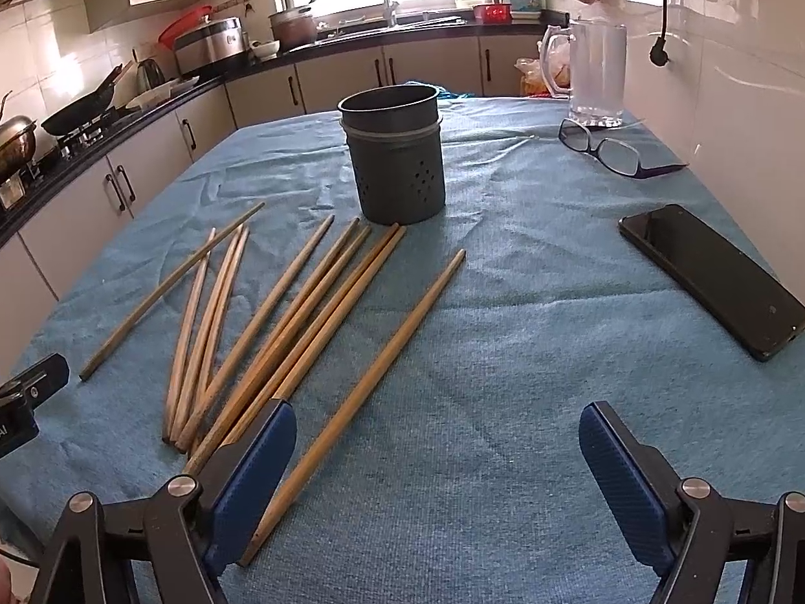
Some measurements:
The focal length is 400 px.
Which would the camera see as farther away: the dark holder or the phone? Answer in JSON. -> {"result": "dark holder"}
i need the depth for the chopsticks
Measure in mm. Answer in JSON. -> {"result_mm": 236}
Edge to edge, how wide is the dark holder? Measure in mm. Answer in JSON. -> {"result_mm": 71}
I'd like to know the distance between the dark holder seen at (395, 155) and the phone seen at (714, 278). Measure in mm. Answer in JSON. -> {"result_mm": 247}
